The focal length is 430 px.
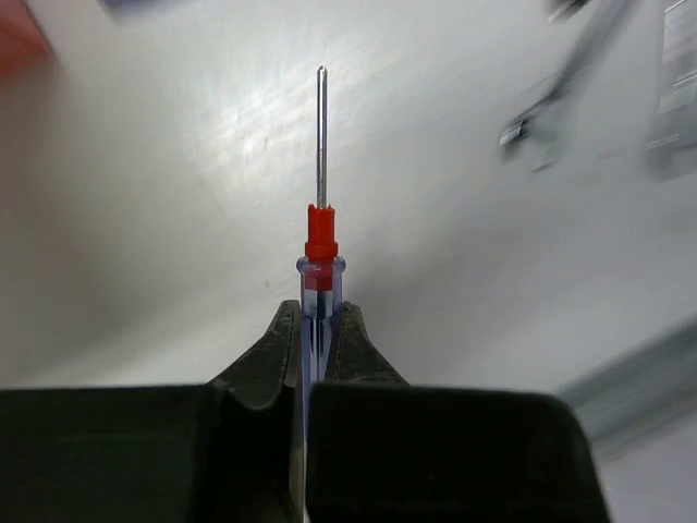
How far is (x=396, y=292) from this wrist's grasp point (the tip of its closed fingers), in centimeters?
9.0

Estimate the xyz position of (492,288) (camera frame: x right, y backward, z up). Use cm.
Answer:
(8.3, -23.4, -1.2)

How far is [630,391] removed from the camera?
0.805 ft

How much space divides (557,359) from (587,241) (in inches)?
2.68

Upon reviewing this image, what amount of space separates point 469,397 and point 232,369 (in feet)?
0.208

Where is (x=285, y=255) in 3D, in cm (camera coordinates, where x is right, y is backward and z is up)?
(-2.9, -22.7, 0.5)

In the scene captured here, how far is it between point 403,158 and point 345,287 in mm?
74

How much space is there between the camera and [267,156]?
21.9 centimetres

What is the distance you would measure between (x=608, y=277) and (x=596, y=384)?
6.2cm

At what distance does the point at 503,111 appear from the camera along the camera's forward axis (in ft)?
0.722

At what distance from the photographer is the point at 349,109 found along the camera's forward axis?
217mm

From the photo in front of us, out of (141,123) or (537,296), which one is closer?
(141,123)

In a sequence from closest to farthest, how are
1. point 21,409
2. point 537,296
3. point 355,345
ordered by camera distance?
point 21,409, point 355,345, point 537,296

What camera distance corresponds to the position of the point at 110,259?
8.82 inches

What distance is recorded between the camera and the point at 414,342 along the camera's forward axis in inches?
9.31

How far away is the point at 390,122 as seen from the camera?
0.219m

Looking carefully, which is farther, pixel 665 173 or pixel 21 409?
pixel 665 173

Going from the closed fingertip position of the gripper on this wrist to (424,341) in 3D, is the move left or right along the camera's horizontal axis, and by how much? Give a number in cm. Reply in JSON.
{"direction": "right", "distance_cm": 5.2}

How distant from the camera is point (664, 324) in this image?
0.788 ft

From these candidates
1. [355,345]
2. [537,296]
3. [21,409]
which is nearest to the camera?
[21,409]

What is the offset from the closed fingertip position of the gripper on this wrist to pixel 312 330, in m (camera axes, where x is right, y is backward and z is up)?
(-0.003, 0.030, -0.001)

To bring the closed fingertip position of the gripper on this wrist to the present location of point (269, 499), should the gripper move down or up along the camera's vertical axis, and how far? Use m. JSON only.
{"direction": "down", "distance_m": 0.017}

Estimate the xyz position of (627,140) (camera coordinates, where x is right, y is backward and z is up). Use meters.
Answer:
(0.153, -0.225, 0.067)

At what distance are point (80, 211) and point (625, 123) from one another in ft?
0.950

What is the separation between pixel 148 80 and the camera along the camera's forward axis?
21.2 centimetres

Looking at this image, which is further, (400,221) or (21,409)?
(400,221)

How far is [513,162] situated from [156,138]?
18.5cm
